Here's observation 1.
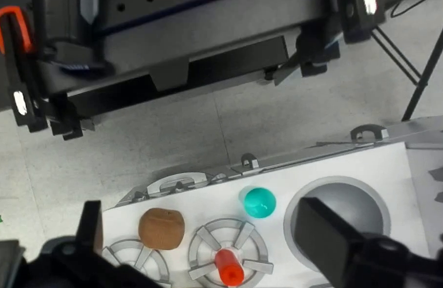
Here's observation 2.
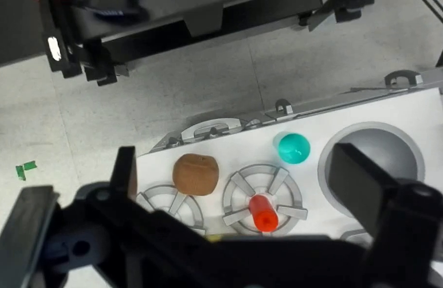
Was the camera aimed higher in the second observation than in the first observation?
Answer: no
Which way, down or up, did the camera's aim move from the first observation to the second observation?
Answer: down
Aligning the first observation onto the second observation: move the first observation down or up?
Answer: up
